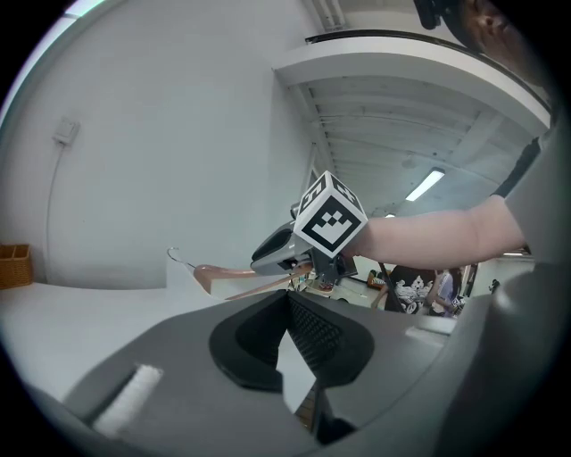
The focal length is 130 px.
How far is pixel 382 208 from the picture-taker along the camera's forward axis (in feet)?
13.066

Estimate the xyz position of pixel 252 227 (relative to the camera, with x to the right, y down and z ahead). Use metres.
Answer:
(-0.277, 0.000, 1.073)

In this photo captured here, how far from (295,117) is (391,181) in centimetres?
241.6

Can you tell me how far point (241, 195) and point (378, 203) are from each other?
4265 millimetres

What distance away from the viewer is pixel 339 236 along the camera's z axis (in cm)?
15.6

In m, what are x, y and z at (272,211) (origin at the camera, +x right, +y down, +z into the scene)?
(-0.132, -0.156, 1.294)

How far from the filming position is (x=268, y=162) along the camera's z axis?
3.519 ft

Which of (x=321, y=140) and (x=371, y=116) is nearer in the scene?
(x=371, y=116)

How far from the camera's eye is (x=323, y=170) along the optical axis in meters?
2.476

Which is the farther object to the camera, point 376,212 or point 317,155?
point 376,212

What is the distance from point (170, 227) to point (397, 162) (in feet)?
9.544

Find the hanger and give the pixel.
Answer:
[234, 276]

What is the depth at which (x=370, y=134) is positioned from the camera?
4.803ft

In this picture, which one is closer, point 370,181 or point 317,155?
point 317,155

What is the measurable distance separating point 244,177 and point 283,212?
0.683m

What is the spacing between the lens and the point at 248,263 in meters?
1.119

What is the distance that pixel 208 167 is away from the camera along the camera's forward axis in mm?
633

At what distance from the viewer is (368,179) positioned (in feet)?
8.713
